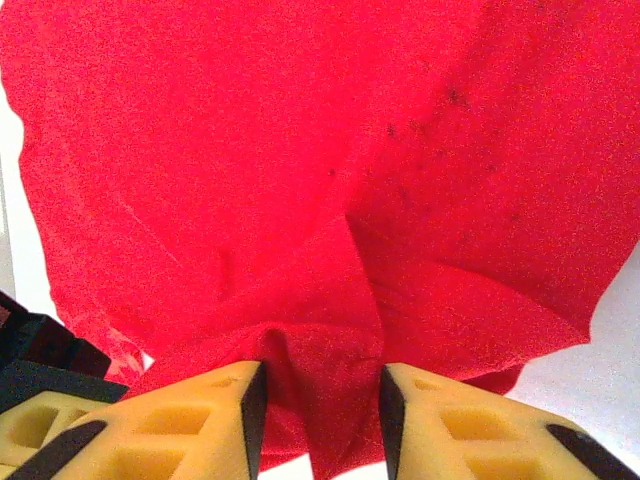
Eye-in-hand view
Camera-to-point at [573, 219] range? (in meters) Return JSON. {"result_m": 0.128}
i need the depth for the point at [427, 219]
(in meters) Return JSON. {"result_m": 0.144}
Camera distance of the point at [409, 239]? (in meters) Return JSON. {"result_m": 0.148}
